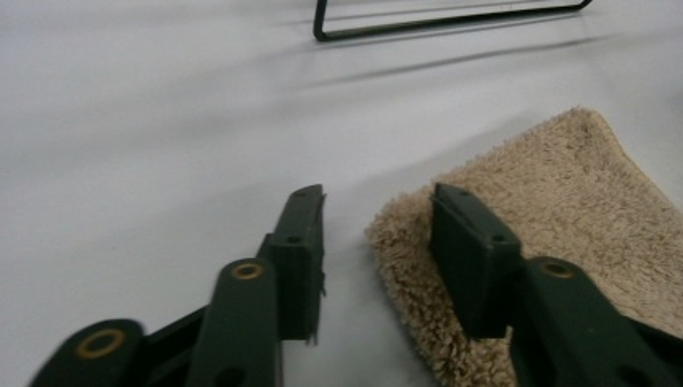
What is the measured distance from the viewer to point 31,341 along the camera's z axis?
9.2 centimetres

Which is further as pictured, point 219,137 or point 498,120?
point 498,120

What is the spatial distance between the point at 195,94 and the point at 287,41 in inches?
2.02

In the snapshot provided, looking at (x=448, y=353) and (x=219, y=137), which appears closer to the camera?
(x=448, y=353)

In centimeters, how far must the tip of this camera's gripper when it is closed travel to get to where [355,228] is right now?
1.6

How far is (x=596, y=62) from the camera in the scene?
213 millimetres

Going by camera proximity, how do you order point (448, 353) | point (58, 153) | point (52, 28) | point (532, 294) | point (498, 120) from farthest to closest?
point (498, 120) > point (52, 28) > point (58, 153) > point (448, 353) > point (532, 294)

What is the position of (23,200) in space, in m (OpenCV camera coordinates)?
(-0.098, 0.002, 0.107)

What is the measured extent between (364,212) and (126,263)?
0.262ft

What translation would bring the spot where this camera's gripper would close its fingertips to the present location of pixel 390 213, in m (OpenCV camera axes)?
(0.007, -0.001, 0.008)

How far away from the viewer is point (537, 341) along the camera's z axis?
61mm

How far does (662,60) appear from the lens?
232 millimetres

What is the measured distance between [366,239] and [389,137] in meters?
0.048

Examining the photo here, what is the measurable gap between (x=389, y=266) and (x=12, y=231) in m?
0.115

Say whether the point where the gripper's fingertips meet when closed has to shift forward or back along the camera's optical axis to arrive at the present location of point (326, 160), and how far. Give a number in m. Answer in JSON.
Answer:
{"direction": "forward", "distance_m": 0.024}

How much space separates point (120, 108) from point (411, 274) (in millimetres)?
119

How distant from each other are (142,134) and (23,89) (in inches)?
1.72

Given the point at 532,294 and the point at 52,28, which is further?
the point at 52,28

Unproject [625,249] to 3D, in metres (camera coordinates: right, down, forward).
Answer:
(0.102, 0.020, 0.125)

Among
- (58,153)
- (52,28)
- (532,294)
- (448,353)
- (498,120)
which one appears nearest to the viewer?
(532,294)

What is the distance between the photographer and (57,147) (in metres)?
0.116

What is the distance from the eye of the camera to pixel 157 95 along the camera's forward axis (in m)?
0.134

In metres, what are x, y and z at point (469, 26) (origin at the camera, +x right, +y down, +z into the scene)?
(0.073, -0.096, 0.200)

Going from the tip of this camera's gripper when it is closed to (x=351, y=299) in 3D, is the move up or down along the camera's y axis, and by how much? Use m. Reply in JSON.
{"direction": "down", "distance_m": 0.027}

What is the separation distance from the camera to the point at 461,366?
0.089m

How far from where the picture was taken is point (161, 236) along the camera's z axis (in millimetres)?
111

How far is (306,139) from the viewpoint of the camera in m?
0.140
